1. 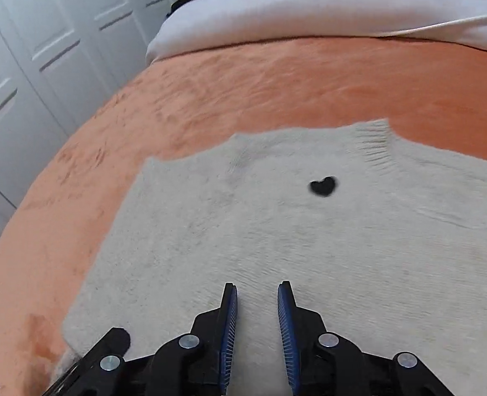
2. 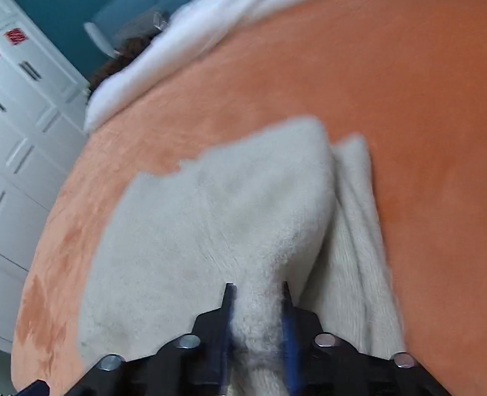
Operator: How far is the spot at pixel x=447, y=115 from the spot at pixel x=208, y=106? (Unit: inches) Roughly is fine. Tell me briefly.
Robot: 16 inches
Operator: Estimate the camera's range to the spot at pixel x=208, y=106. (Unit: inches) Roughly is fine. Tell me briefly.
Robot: 19 inches or so.
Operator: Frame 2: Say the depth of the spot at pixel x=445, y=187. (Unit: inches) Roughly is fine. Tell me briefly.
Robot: Somewhere near 6 inches.
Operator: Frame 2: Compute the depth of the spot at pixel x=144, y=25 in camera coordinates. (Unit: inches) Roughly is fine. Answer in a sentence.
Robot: I'd estimate 46 inches.
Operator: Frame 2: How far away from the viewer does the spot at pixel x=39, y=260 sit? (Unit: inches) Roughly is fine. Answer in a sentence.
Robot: I'd estimate 22 inches.
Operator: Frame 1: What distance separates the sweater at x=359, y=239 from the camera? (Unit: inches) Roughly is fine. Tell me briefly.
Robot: Depth: 6 inches.
